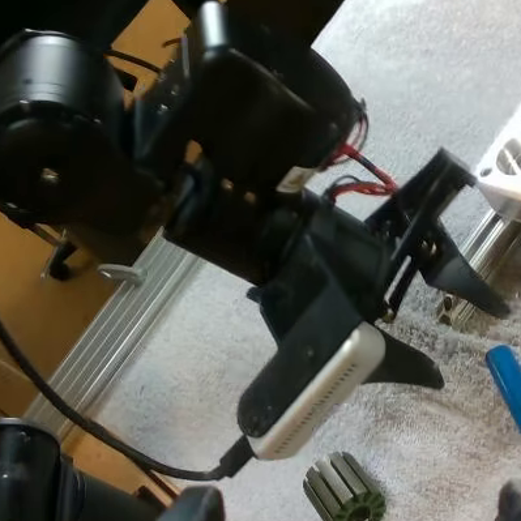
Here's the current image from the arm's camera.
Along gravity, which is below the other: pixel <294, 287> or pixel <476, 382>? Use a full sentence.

Of pixel <294, 287> and pixel <476, 382>, pixel <476, 382> is lower.

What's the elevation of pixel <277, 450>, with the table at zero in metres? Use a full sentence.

Pixel <277, 450> is 0.156 meters above the table.

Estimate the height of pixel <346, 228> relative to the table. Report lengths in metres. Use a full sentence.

Measured up from the table, pixel <346, 228> is at 0.180 meters.

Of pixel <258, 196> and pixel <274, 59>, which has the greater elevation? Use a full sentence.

The one that's higher is pixel <274, 59>.

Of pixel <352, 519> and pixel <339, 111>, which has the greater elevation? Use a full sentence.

Of pixel <352, 519> and pixel <339, 111>, pixel <339, 111> is higher.

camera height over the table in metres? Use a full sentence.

The lens's height over the table is 0.418 meters.

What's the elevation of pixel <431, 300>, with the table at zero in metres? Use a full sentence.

Relative to the table, the height of pixel <431, 300> is 0.000 meters.

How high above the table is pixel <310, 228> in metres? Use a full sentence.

Relative to the table, the height of pixel <310, 228> is 0.198 meters.

